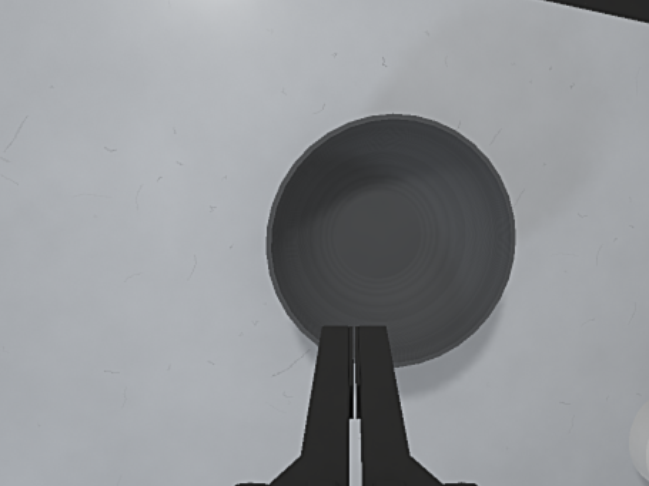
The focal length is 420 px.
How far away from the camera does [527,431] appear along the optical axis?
33.1cm

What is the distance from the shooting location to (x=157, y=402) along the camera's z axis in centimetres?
30.4

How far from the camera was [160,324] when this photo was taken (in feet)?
0.97

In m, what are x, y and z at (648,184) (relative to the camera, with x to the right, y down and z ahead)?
(0.256, -0.046, 0.313)

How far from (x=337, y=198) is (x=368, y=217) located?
0.03 m

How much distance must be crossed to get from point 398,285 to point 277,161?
124 mm

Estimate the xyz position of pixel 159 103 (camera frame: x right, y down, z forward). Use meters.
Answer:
(-0.109, -0.093, 0.278)

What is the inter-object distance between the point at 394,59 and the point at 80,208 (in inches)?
9.28

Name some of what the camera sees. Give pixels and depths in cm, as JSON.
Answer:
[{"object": "bowl", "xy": [392, 235], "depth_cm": 29.8}]

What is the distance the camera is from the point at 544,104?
0.979ft

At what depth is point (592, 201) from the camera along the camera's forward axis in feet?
1.02

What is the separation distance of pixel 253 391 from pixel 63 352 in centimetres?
13.0

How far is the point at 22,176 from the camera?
27.8 cm

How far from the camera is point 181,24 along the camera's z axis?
0.27m

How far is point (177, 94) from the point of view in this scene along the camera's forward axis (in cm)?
27.8
